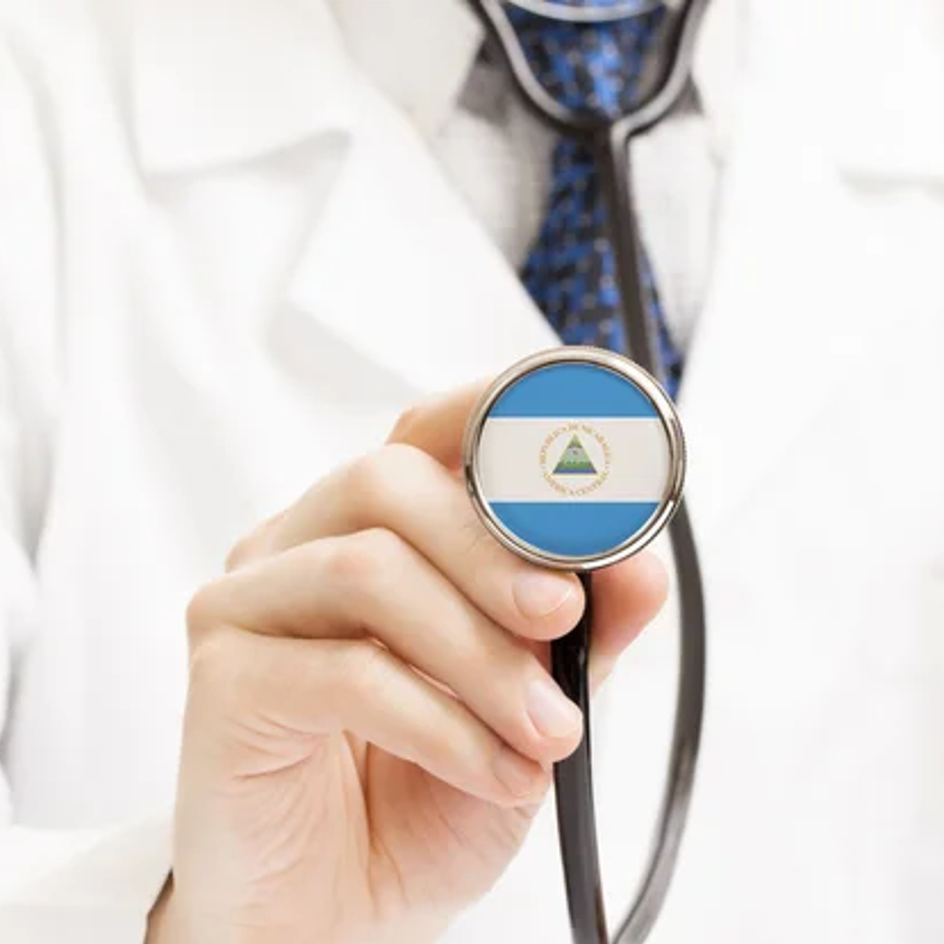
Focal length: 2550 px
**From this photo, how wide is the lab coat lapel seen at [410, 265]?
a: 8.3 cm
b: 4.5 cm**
a: 8.3 cm

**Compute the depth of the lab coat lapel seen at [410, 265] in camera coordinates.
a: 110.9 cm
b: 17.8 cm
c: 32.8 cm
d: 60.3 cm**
a: 110.9 cm

